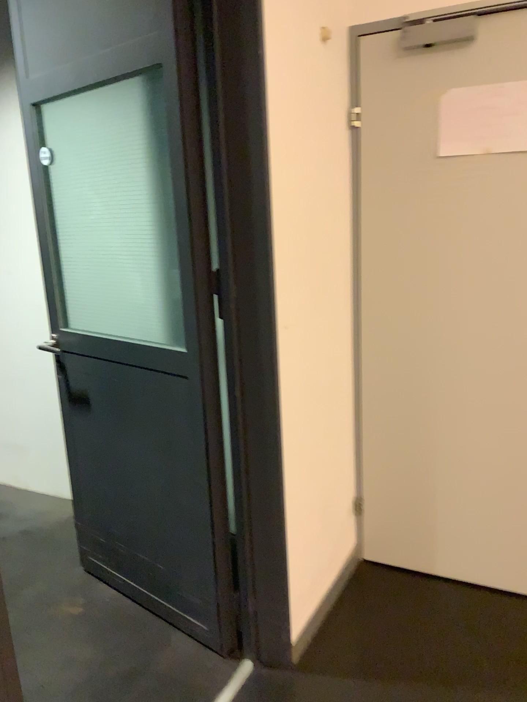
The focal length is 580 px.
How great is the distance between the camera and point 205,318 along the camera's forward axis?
67.2 inches

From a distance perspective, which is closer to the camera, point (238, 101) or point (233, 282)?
point (238, 101)

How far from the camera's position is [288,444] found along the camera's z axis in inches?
73.8

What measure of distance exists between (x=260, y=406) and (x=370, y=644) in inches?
37.1

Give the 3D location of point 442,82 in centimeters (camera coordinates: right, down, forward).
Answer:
(58, -88, 192)

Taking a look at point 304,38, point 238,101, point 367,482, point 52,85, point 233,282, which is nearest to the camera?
point 238,101

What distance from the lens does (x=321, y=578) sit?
2182 mm

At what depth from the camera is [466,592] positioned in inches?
87.3

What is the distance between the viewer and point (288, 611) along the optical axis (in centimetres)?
188

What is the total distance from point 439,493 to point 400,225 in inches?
40.6

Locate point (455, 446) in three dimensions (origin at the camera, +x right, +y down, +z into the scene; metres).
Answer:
(0.71, 0.37, 2.18)

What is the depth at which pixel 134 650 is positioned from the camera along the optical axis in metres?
1.98

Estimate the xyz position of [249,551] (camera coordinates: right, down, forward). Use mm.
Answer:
(-46, 633, 1827)

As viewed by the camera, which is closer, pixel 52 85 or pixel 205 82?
pixel 205 82

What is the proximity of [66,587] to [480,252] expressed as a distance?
2027mm

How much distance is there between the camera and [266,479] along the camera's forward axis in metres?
1.75

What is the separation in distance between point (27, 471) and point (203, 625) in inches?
66.3

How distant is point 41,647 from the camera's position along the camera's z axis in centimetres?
203

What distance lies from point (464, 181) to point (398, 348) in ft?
2.07

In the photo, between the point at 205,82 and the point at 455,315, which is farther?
the point at 455,315

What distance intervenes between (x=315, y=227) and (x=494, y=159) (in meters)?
0.62

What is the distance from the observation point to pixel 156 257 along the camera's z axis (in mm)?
1755

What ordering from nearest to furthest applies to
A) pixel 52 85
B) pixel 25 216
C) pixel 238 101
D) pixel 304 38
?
pixel 238 101
pixel 304 38
pixel 52 85
pixel 25 216
